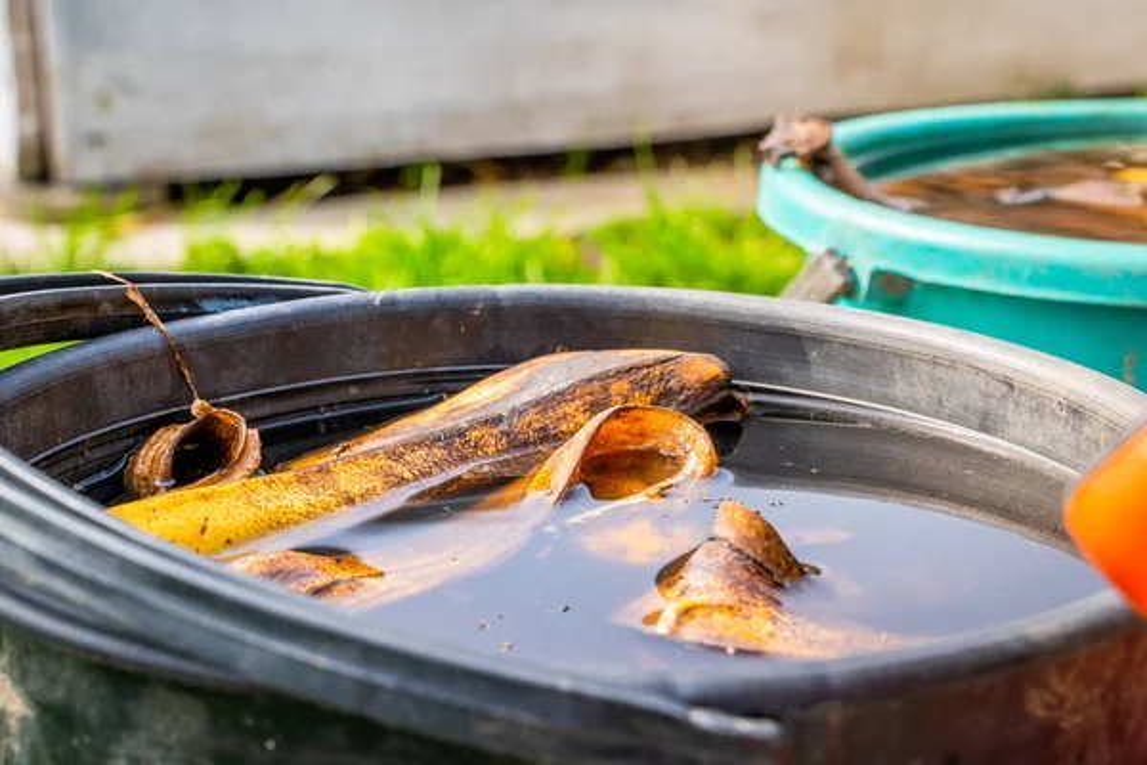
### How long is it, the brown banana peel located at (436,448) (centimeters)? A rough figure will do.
20 centimeters.

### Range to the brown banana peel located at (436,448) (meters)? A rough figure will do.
0.70 meters.

